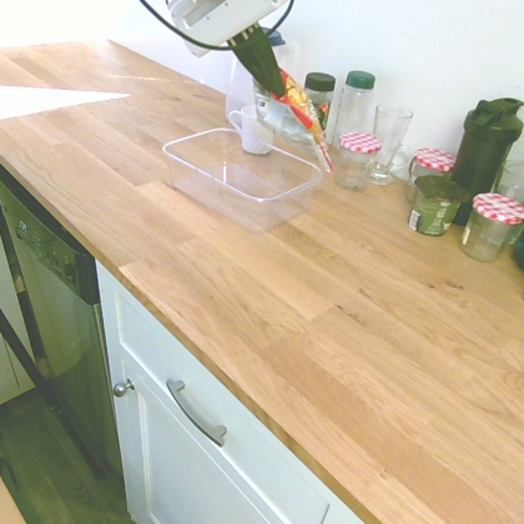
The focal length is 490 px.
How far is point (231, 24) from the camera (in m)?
0.61
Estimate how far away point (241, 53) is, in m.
0.65
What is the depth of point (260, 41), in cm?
62.1
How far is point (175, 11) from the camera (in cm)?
66.1
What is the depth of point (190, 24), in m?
0.66
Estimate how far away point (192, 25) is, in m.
0.66
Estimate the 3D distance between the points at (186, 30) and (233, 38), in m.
0.08
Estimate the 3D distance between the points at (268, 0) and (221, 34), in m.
0.10
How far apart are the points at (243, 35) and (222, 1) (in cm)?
4.6
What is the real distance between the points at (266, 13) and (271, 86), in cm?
10.6
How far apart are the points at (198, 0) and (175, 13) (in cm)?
5.7
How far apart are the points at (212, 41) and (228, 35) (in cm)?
3.5
